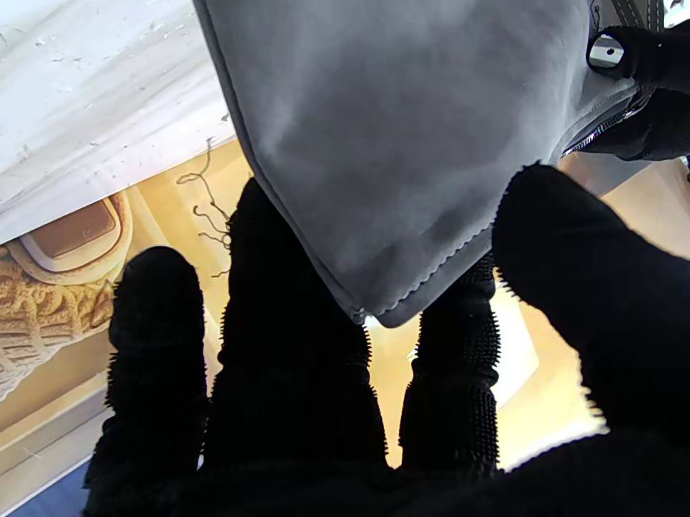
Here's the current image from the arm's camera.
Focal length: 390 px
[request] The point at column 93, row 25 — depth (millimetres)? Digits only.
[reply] 189
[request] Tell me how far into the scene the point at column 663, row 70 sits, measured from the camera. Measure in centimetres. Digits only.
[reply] 18.9
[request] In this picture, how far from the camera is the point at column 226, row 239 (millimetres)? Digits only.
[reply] 520
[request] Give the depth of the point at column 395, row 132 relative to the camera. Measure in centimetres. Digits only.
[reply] 11.6
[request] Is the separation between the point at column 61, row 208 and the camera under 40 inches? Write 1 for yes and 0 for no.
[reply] 1
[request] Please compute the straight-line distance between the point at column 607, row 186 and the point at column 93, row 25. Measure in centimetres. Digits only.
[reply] 93.3
